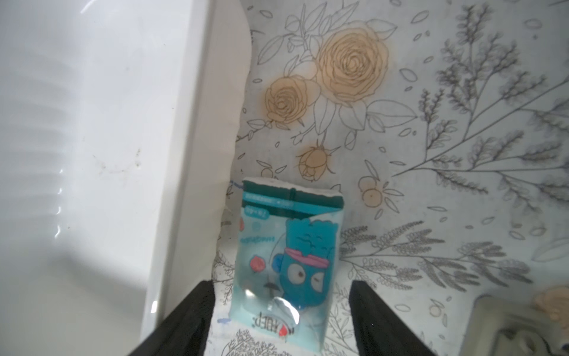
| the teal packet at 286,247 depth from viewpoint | 9.7 cm. |
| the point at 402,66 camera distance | 10.7 cm. |
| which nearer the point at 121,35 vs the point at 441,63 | The point at 441,63. |
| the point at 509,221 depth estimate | 10.1 cm. |
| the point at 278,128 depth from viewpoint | 12.3 cm. |
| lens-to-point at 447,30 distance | 10.2 cm. |
